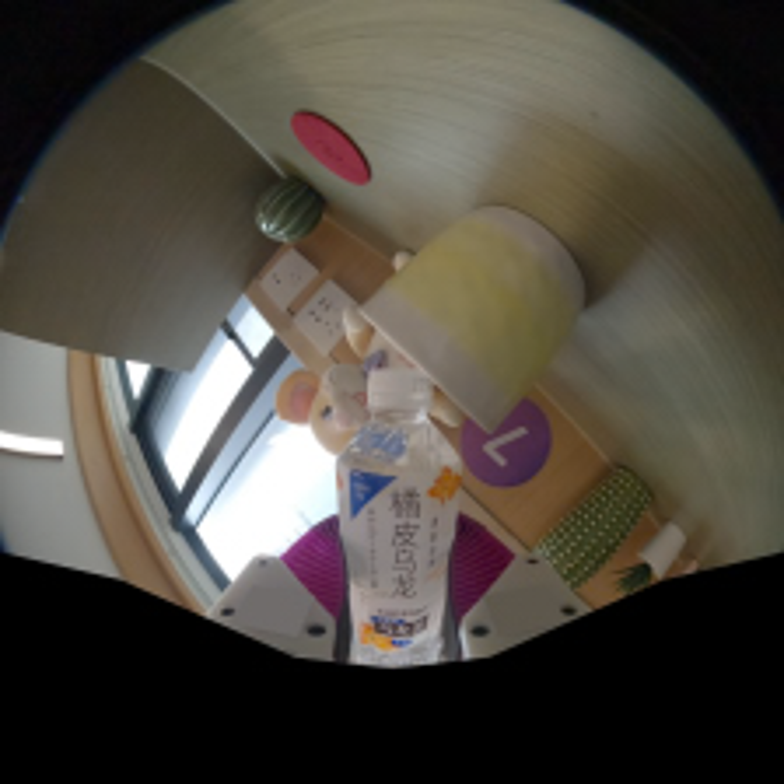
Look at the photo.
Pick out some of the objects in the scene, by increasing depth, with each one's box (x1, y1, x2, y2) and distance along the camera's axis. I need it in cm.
yellow and white container: [360, 206, 584, 430], 11.2 cm
red round disc: [290, 112, 371, 186], 16.9 cm
green cactus: [536, 466, 651, 588], 25.0 cm
plush toy: [276, 252, 466, 455], 31.2 cm
green striped ball: [256, 178, 326, 242], 33.3 cm
purple round disc: [462, 399, 553, 486], 36.2 cm
white power outlet: [294, 280, 357, 357], 43.9 cm
white power outlet: [259, 248, 318, 312], 46.4 cm

